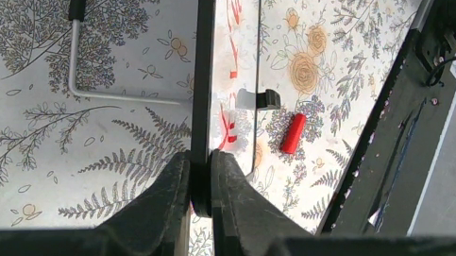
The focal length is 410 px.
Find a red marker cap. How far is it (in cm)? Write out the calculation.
Pixel: (296, 126)
Opposite edges: (286, 152), (302, 114)
Size in pixels = √((302 - 286)² + (152 - 114)²) = 41 px
Actual size ≈ 4.0 cm
Distance = focal length · actual size / size in pixels = 410 · 4.0 / 41 = 40.0 cm
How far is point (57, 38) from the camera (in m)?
0.279
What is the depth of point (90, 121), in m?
0.289
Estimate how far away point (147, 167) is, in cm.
31.1
